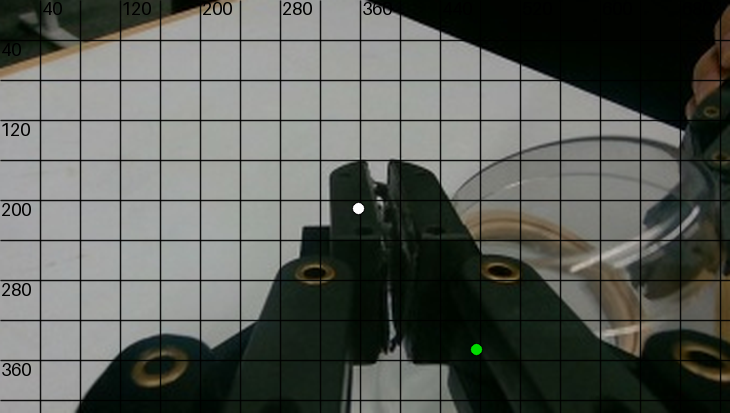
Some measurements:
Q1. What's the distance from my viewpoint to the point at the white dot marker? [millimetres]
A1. About 92 millimeters

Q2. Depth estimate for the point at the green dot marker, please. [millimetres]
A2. About 74 millimeters

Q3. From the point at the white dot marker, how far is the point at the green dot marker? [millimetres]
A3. About 34 millimeters

